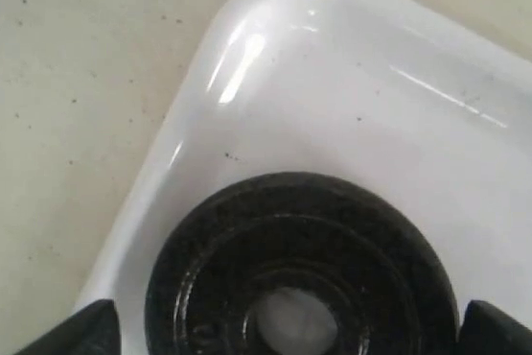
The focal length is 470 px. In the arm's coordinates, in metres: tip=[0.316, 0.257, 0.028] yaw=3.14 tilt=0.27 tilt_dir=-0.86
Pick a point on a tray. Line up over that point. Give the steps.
Tray: pixel (373, 122)
Going straight down, the gripper lands at: (300, 314)
Error right in the picture ≈ 0.018 m
Error up in the picture ≈ 0.054 m
Picture right, in the arm's axes = (cos(yaw), sin(yaw)) = (cos(3.14), sin(3.14)) = (-1.000, 0.002)
Picture up, in the arm's axes = (-sin(yaw), cos(yaw)) = (-0.002, -1.000)
Move = error right * picture right + error up * picture up = 0.018 * (-1.000, 0.002) + 0.054 * (-0.002, -1.000) = (-0.018, -0.054) m
Goal = tip + move = (0.316, 0.257) + (-0.018, -0.054) = (0.298, 0.203) m
Length of the move = sqrt((-0.018)^2 + (-0.054)^2) = 0.057 m
Already lined up (within 0.02 m)? 0.057 >= 0.02, so no
